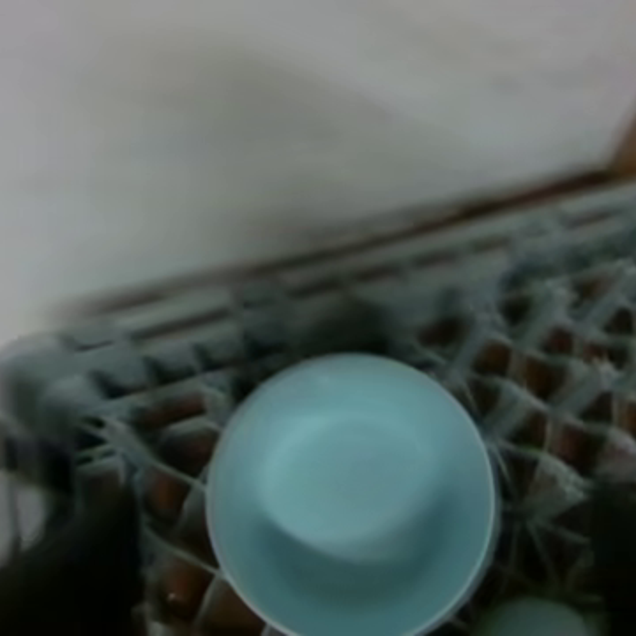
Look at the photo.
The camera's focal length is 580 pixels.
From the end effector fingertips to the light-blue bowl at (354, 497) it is 180 mm.
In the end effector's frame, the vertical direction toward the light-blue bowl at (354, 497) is down.
